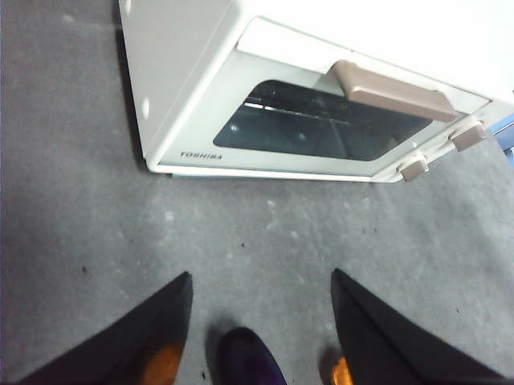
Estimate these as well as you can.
The side-to-side move that centers the gripper on the glossy dark purple eggplant located at (245, 362) is 1.5 centimeters to the left.
The glossy dark purple eggplant located at (245, 362) lies at roughly 27.9 centimeters from the camera.
